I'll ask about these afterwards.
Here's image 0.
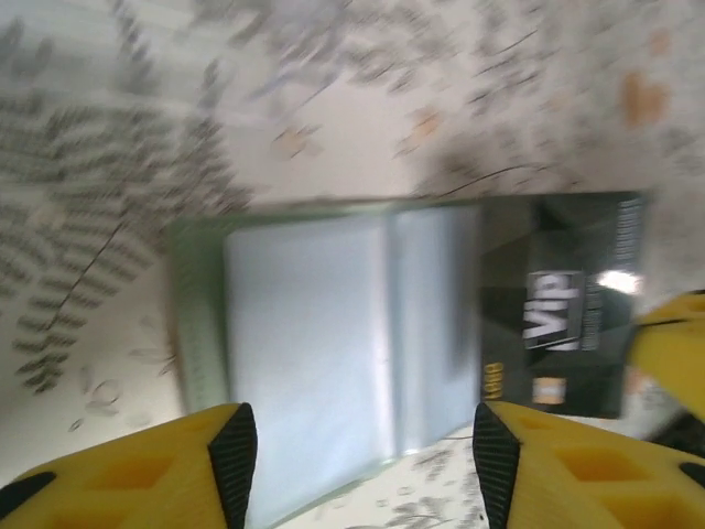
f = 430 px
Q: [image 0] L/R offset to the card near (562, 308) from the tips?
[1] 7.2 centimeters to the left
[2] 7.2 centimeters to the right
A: 2
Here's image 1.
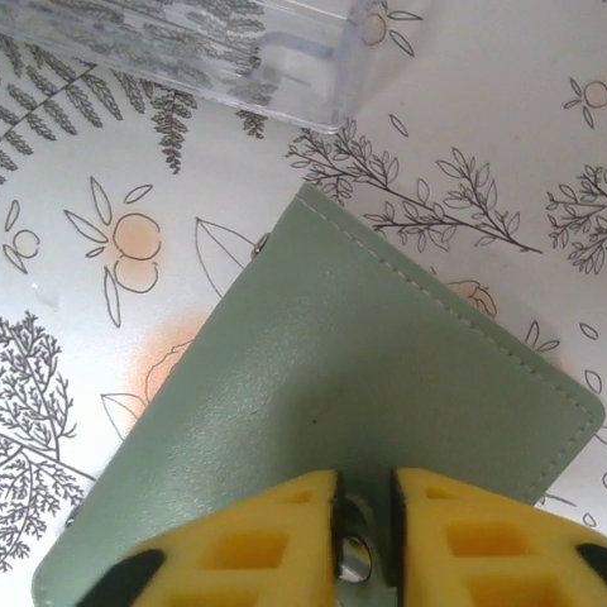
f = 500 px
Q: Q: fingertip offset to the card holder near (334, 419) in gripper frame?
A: 0.6 centimeters to the left, 1.3 centimeters up, 0.5 centimeters forward
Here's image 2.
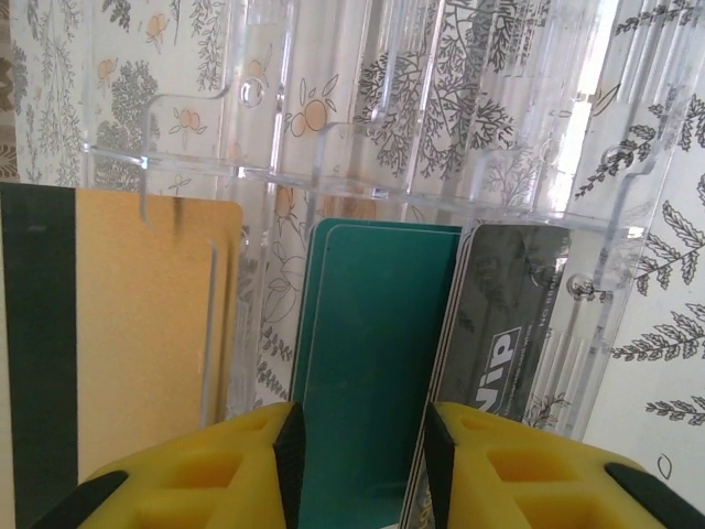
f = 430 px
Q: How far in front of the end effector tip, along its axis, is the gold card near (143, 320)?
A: 1.5 centimeters
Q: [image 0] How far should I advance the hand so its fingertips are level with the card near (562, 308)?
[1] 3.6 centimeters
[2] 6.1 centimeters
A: 2
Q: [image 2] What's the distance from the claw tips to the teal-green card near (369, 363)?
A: 1.3 centimeters
